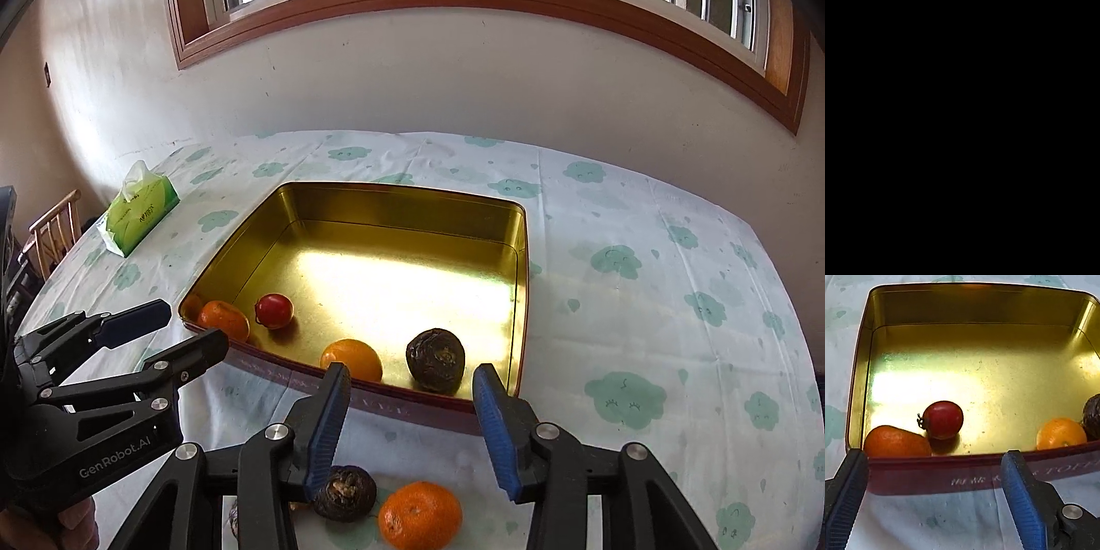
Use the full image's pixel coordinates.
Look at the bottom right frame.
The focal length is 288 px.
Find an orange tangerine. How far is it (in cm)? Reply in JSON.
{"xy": [897, 443], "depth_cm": 16.2}
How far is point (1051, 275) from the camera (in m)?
0.400
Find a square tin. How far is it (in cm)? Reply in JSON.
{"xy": [1026, 297], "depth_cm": 27.7}
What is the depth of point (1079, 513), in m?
0.072
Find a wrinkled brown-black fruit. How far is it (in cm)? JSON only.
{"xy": [1099, 417], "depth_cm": 19.3}
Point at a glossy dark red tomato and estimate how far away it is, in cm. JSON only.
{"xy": [942, 419], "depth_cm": 19.3}
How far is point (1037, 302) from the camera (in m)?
0.282
